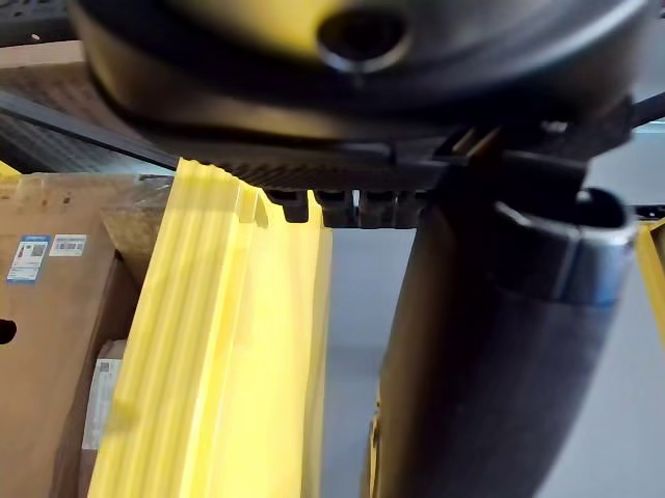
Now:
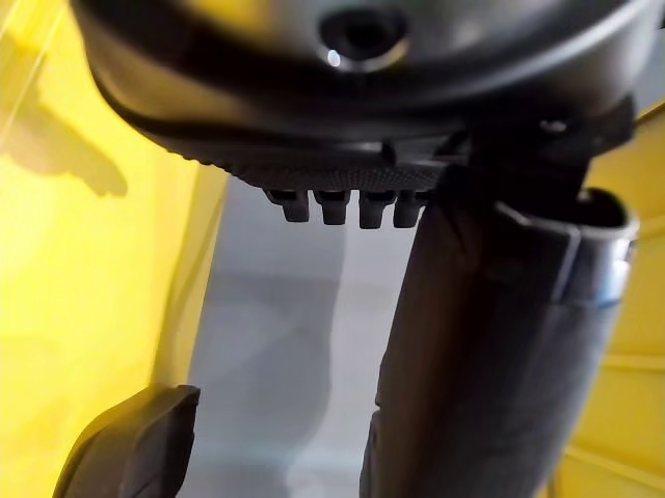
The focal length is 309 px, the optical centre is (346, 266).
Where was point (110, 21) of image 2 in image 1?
on the gripper
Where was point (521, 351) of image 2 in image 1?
on the gripper
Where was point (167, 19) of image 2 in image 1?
on the gripper
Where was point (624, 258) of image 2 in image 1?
on the gripper
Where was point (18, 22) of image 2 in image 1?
[229, 283]
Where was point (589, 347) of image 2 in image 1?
on the gripper
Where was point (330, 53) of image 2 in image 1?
moved
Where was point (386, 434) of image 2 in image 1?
on the gripper
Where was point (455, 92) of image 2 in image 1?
on the gripper
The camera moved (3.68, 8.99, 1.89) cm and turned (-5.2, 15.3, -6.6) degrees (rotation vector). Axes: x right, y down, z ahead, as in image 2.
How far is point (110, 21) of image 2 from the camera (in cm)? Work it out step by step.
Match in image 1: it moves with the camera, so can't triangulate
Depth by eye ≈ 4.3 cm
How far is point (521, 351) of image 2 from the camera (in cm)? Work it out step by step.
Match in image 1: it moves with the camera, so can't triangulate
Depth by eye ≈ 4.8 cm
